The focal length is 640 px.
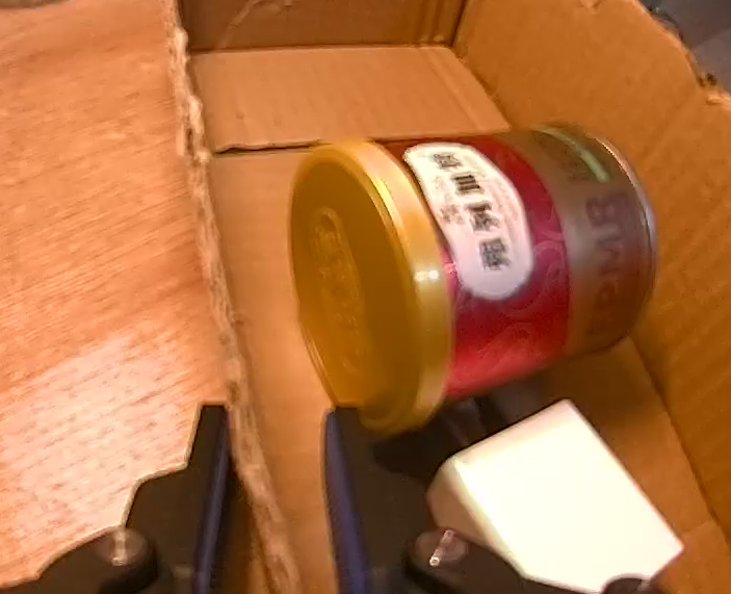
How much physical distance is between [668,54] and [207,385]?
0.143 metres

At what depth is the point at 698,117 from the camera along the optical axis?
14.2 cm

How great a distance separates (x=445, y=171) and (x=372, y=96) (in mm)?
111

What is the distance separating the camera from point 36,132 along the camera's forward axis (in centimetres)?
17.2

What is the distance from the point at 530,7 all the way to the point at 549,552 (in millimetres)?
168

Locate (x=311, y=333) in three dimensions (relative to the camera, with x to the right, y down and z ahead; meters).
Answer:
(-0.012, 0.008, 0.138)

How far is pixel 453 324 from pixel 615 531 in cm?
5.3

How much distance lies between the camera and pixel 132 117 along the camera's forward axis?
0.185m

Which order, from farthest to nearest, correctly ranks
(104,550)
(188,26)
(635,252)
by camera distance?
(188,26) → (635,252) → (104,550)

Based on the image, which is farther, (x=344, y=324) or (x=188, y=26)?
(x=188, y=26)

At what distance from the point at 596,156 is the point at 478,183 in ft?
0.110

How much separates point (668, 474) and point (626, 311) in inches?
2.17

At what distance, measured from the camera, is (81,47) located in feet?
0.667

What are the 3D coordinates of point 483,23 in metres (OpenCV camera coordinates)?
(0.046, -0.099, 0.218)

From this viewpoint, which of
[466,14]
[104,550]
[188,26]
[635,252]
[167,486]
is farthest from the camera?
[466,14]

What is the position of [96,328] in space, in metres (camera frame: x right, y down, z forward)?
(-0.062, 0.008, 0.139)

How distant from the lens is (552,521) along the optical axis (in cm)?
10.9

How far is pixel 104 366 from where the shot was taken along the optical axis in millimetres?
134

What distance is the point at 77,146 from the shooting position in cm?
17.3

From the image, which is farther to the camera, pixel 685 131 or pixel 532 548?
pixel 685 131

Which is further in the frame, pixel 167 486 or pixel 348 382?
pixel 348 382

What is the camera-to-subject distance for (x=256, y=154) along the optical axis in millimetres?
182

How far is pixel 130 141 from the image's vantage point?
0.587ft
